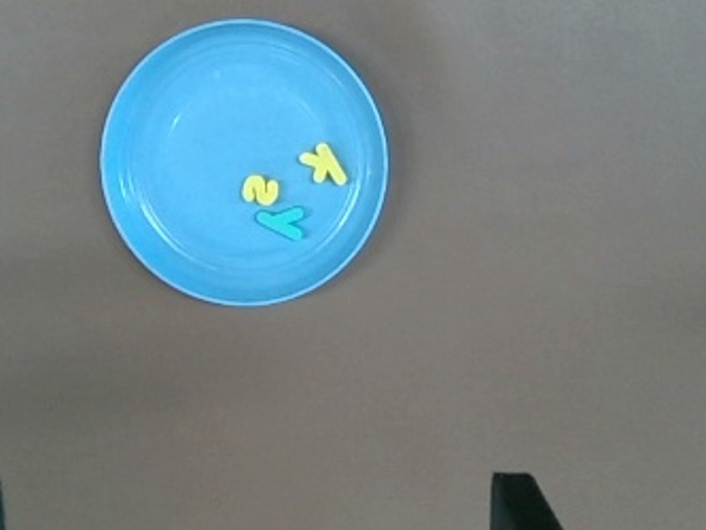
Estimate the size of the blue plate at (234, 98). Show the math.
Actual span ≈ 19.7 cm
Edges: (244, 20), (244, 304)
Span in pixels = 304 - 20 = 284 px
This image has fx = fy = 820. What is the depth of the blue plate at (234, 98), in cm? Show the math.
Distance = focal length × actual span / span in pixels = 820 × 19.7 / 284 = 56.9 cm
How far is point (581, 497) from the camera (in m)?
0.610
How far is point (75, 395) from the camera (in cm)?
60.9
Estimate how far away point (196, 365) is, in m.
0.605
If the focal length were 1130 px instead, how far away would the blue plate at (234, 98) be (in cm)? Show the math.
Distance = focal length × actual span / span in pixels = 1130 × 19.7 / 284 = 78.4 cm
